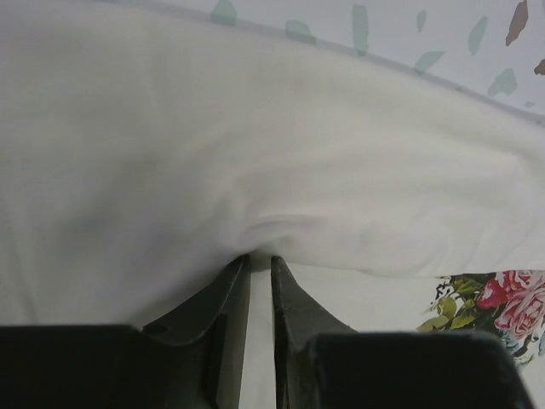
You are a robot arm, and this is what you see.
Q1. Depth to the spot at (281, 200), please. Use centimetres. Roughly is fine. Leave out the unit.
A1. 16

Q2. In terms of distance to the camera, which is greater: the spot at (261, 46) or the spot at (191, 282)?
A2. spot at (191, 282)

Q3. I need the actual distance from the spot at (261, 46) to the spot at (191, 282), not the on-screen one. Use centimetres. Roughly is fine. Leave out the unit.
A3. 10

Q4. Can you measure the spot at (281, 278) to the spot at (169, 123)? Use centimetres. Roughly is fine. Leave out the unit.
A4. 7

